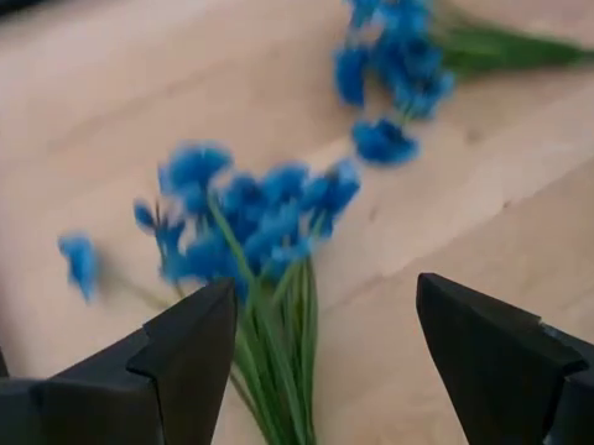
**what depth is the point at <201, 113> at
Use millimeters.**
283 mm

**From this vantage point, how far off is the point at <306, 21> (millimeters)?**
312 mm

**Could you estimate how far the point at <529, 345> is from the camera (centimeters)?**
6.6 cm

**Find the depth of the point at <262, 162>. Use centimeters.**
27.1 cm

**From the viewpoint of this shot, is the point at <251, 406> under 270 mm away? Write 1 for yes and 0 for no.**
1

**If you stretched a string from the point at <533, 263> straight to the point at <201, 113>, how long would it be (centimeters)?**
24.1 cm

